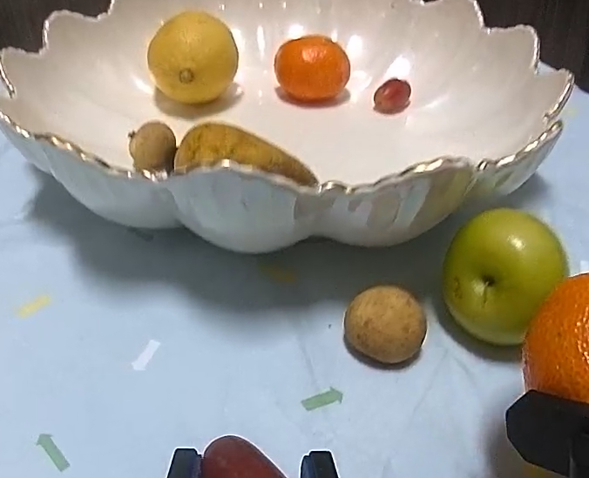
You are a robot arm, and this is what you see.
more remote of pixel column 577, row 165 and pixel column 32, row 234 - Pixel column 577, row 165.
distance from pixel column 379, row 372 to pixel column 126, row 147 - 17.9 cm.
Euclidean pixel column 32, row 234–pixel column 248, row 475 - 17.4 cm.
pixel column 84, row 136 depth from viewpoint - 26.2 cm.
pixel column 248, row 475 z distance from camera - 10.5 cm.
